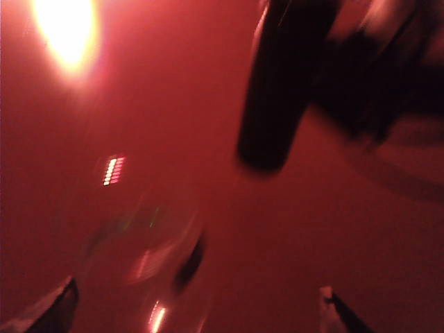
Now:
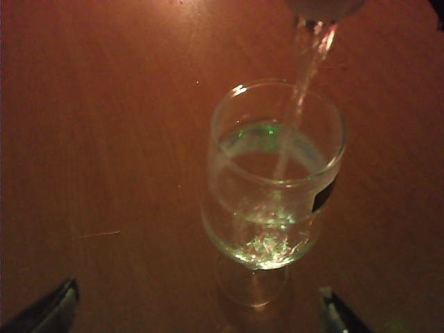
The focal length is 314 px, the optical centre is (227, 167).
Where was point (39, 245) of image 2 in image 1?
out of view
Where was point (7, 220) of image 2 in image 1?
out of view
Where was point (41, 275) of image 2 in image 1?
out of view
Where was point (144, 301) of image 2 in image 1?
out of view
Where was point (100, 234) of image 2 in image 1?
out of view
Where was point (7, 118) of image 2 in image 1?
out of view
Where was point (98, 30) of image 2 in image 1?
out of view
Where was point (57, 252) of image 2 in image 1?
out of view
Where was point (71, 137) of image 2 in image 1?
out of view
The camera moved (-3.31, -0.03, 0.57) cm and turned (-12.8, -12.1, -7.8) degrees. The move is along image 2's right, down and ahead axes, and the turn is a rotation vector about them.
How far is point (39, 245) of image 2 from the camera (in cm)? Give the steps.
In image 1: out of view, so can't triangulate
Estimated depth ≈ 34.2 cm
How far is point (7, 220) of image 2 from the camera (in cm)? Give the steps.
In image 1: out of view, so can't triangulate
Estimated depth ≈ 35.9 cm
